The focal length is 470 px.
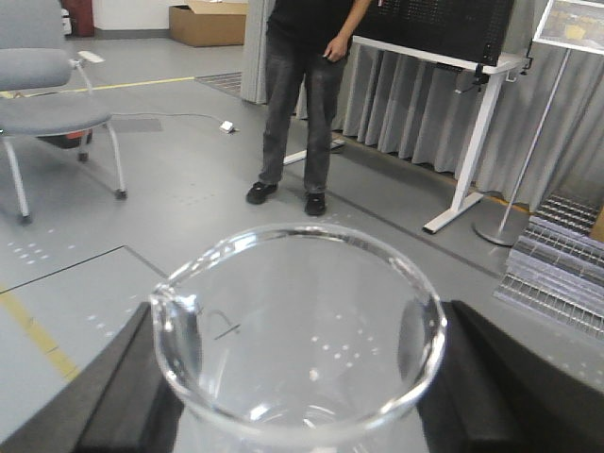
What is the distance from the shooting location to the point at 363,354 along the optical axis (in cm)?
11.7

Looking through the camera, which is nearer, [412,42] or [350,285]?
[350,285]

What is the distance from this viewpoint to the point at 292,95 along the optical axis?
220.3 cm

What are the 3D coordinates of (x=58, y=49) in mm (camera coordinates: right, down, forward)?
(-1172, -788, 2286)

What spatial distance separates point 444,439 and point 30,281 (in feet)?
6.38

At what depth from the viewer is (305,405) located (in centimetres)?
11.4

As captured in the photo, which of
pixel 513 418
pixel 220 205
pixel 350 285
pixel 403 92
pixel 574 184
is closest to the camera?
pixel 513 418

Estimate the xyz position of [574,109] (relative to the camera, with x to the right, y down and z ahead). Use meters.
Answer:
(1.427, -0.530, 2.449)

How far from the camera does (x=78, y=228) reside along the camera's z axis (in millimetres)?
2065

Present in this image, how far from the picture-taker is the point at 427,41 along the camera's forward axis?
7.121ft

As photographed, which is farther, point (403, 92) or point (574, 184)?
point (403, 92)

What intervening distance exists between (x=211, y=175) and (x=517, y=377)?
2.69 m

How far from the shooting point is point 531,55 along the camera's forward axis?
2.54 meters

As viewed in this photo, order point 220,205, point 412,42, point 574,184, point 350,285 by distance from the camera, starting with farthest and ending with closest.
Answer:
1. point 574,184
2. point 220,205
3. point 412,42
4. point 350,285

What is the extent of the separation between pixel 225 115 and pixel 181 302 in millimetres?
3660

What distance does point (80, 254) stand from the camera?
75.25 inches

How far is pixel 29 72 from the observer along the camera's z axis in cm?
213.0

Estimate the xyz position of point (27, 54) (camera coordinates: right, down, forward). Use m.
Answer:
(-1.233, -0.713, 2.131)

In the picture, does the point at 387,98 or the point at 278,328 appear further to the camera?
the point at 387,98

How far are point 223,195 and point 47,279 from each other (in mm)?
970

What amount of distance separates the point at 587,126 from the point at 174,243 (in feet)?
7.28

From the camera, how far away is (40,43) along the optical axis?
2.23 metres

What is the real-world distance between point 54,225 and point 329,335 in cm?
223.4
